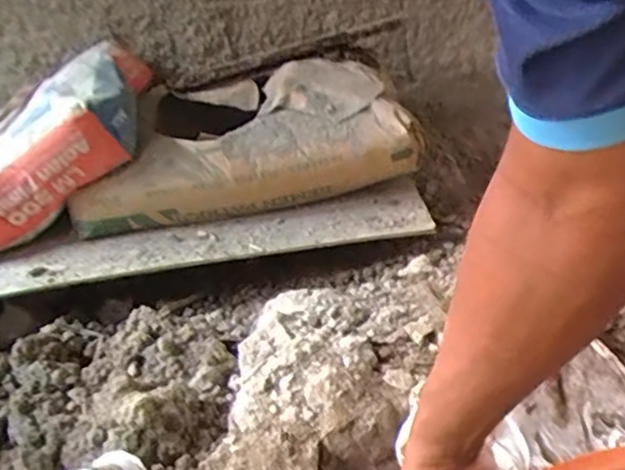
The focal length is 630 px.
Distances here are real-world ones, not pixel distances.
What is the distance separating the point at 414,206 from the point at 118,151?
17.89 inches

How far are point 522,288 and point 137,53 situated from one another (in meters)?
1.038

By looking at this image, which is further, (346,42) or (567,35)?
(346,42)

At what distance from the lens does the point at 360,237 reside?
3.028 feet

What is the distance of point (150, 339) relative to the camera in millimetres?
806

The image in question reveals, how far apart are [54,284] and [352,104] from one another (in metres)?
0.509

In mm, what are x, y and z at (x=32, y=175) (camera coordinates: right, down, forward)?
(-398, -85, 894)

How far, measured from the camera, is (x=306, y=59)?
3.586 feet

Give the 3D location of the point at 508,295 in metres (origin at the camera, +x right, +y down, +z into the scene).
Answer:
(0.111, 0.034, 0.356)

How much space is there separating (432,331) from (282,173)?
344 millimetres

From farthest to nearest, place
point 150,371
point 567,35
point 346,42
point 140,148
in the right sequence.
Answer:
point 346,42 > point 140,148 > point 150,371 > point 567,35

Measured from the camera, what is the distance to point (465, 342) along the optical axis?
400mm

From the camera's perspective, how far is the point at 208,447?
2.199ft

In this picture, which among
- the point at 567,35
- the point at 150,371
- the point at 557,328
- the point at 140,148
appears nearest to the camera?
the point at 567,35

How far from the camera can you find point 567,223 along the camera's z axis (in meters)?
0.320

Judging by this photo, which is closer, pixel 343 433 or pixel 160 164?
pixel 343 433

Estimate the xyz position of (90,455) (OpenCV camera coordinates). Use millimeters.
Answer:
(-236, 234, 667)

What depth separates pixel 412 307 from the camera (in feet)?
2.547

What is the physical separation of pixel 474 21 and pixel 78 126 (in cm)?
79.1

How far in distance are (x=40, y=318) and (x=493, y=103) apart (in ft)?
3.161

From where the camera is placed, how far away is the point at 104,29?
3.822 feet

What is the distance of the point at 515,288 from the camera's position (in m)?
0.351

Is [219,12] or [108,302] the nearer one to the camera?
[108,302]
